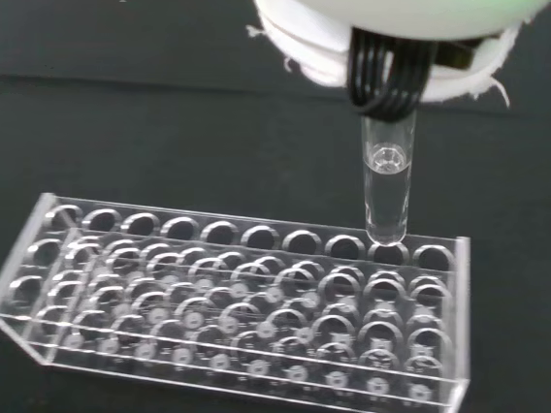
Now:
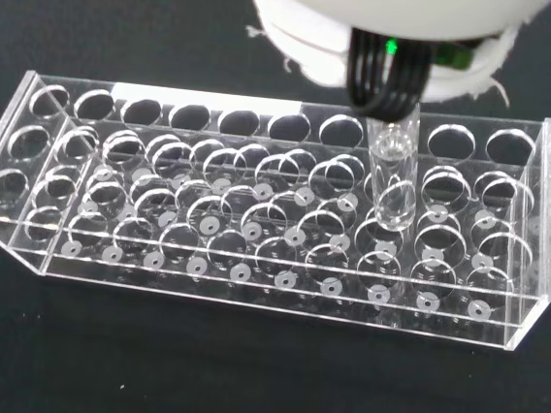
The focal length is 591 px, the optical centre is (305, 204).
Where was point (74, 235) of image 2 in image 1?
[77, 330]
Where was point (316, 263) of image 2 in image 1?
[284, 352]
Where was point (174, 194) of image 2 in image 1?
[164, 294]
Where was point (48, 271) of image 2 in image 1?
[52, 362]
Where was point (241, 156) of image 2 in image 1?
[222, 262]
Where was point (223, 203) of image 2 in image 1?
[205, 301]
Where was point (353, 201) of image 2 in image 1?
[314, 299]
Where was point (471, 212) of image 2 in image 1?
[410, 310]
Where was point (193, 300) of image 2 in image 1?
[177, 386]
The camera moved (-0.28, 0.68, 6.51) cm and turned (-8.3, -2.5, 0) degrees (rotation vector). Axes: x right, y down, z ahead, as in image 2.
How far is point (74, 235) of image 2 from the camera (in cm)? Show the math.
Same point in image 1: (77, 330)
Lens distortion: small
Corrected for the turn = (77, 330) rotated by (8.3, 2.5, 0) degrees = (110, 241)
Shift in x = 110 - 74 = 36 px
Pixels from centre = 110 - 305 = -195 px
Depth = (focal length * move right - pixels from centre * move ahead) / shift = (591 * (-0.28) - (-195) * 6.51) / 36 = (-165.48 - (-1269.45)) / 36 = 1103.97 / 36 = 30.7 cm
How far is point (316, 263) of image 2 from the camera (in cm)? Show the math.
Same point in image 1: (284, 352)
Lens distortion: small
Corrected for the turn = (284, 352) rotated by (8.3, 2.5, 0) degrees = (310, 264)
Shift in x = 310 - 316 = -6 px, too small to triangulate
Depth: about 29.4 cm
